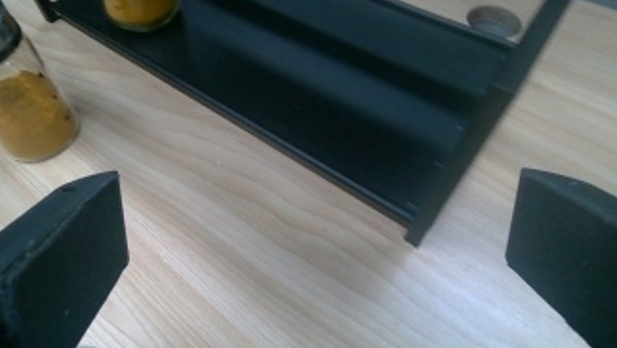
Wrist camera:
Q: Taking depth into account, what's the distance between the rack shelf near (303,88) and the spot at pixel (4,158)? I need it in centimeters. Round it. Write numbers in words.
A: Twenty-two centimetres
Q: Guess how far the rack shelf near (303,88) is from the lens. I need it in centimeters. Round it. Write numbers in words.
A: Thirty-one centimetres
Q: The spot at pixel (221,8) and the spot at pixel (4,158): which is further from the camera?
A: The spot at pixel (221,8)
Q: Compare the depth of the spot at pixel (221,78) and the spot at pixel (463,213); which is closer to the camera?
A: The spot at pixel (463,213)
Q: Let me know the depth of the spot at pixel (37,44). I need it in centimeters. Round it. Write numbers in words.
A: Thirty-four centimetres
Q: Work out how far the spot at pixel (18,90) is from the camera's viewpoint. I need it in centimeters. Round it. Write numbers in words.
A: Twenty-two centimetres
